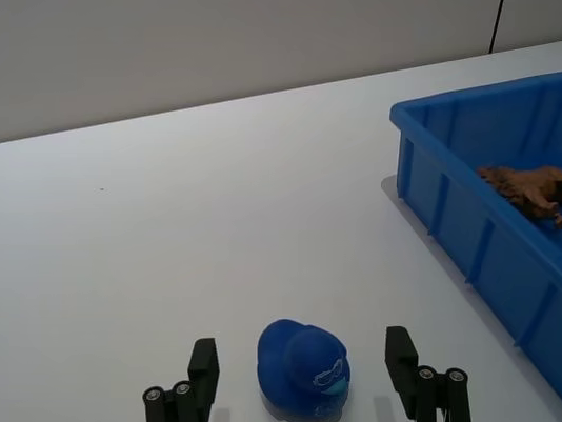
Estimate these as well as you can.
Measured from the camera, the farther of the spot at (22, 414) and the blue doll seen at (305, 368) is the spot at (22, 414).
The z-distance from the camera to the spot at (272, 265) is 27.6 centimeters.
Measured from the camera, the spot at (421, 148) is 25.7 centimeters away.
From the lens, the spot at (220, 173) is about 35.4 centimeters away.
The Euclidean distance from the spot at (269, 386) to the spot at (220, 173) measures 20.2 centimeters.
